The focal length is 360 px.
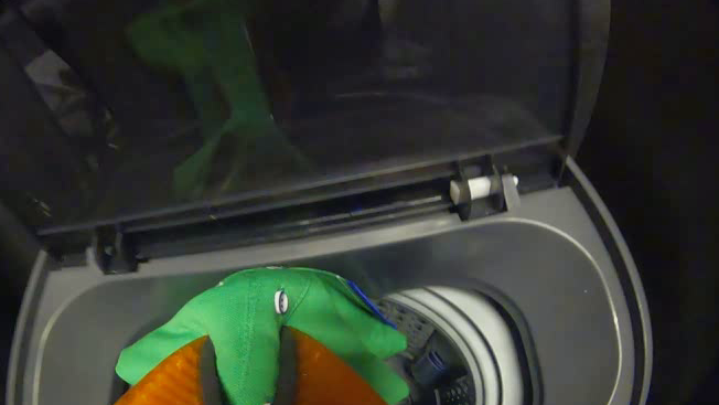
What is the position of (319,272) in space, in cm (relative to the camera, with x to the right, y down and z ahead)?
(-1.9, 4.0, 17.4)

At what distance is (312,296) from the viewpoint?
0.517ft

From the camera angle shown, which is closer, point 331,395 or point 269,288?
point 331,395

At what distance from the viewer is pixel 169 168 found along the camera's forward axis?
173 mm

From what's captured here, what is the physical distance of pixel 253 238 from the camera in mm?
183

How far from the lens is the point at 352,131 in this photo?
177mm

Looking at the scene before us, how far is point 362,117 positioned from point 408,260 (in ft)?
0.299

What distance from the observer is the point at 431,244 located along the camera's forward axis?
0.187m

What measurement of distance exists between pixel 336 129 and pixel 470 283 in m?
0.141

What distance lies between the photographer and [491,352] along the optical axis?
0.673 feet

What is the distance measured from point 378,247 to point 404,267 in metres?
0.030

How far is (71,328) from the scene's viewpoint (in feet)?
0.456

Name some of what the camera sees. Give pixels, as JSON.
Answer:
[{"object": "raised lid", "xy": [238, 39]}, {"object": "washer", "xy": [591, 302]}]

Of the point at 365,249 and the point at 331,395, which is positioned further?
the point at 365,249

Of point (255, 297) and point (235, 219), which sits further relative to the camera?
point (235, 219)

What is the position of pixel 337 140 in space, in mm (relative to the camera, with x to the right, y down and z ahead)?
(-10, -35, 177)

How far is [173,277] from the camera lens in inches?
6.68

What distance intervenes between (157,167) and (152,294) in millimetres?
87
